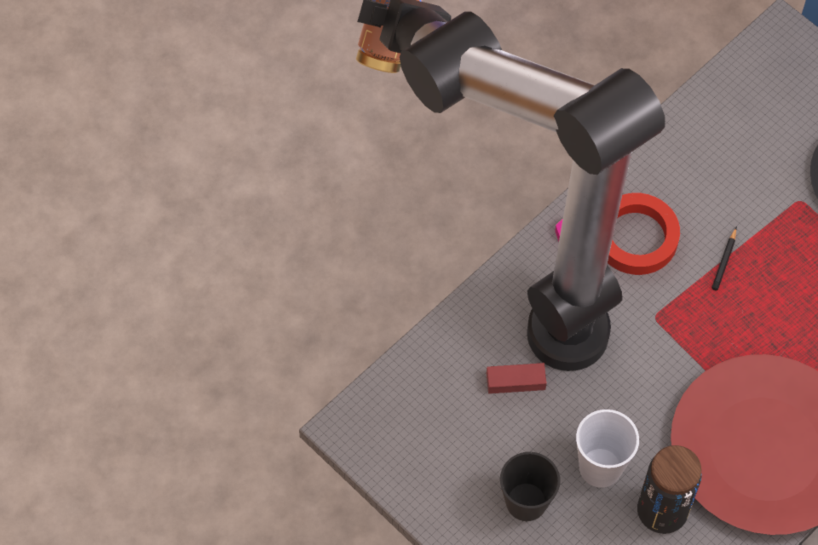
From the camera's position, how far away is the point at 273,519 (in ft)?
11.43

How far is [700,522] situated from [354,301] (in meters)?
1.21

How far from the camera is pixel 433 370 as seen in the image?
2675mm

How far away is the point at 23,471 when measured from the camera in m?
3.52

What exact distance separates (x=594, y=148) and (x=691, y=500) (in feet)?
1.75

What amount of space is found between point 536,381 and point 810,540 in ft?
3.36

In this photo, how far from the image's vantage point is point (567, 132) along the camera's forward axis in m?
2.21

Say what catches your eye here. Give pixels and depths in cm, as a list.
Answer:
- cup [605, 446]: 261.7 cm
- pencil [724, 261]: 273.9 cm

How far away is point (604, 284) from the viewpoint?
8.418 feet

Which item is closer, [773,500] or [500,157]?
[773,500]

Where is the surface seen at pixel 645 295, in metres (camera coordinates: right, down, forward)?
(0.310, 0.030, 2.727)

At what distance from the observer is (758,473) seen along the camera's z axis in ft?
8.56

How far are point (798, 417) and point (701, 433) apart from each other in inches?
5.05

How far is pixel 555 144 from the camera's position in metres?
3.82

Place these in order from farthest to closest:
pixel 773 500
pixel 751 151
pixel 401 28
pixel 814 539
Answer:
1. pixel 814 539
2. pixel 751 151
3. pixel 773 500
4. pixel 401 28

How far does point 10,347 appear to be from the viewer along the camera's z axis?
362.5 cm

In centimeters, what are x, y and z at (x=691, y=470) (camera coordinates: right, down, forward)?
(33.4, 23.4, 245.8)

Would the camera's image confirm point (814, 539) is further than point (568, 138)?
Yes
